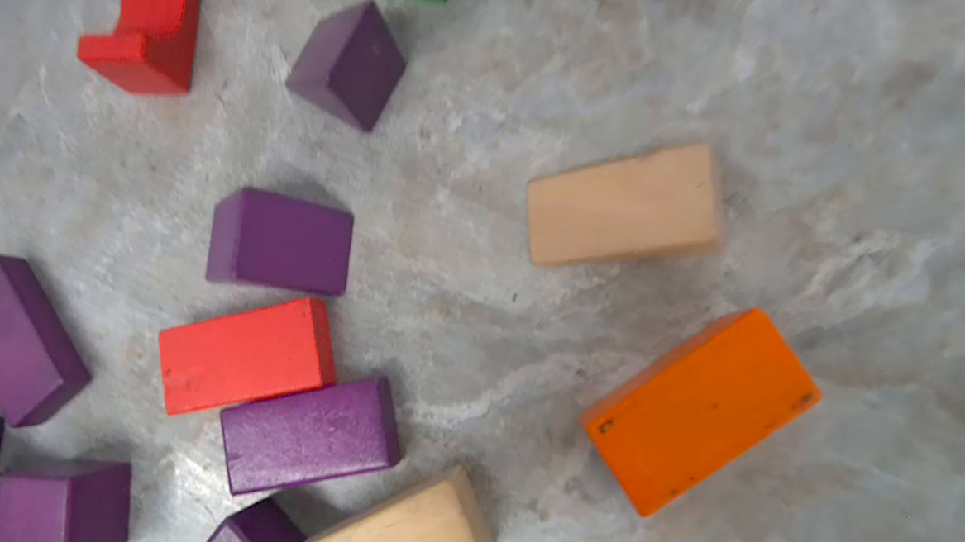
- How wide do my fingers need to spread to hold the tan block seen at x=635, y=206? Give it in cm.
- 3.2 cm
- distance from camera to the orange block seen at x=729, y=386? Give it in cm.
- 17.1 cm
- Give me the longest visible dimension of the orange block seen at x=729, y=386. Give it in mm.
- 64 mm
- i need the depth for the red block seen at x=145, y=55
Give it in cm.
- 21.5 cm
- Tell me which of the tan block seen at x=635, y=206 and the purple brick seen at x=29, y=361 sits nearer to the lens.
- the tan block
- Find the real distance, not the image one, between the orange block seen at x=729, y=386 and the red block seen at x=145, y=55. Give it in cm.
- 23.6 cm
